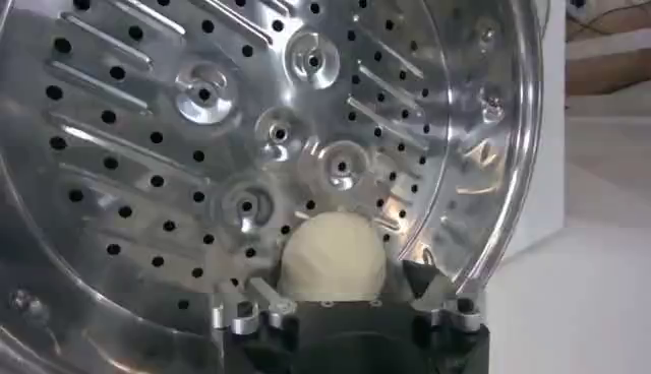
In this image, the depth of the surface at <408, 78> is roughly 245mm.
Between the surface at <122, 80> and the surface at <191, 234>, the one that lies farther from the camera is the surface at <191, 234>.
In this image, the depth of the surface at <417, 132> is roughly 256mm.
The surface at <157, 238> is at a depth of 195mm.
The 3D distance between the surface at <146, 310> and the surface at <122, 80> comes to 131mm.
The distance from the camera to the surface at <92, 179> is 175mm.
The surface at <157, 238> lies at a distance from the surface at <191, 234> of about 19mm.
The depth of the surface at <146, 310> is 197mm.
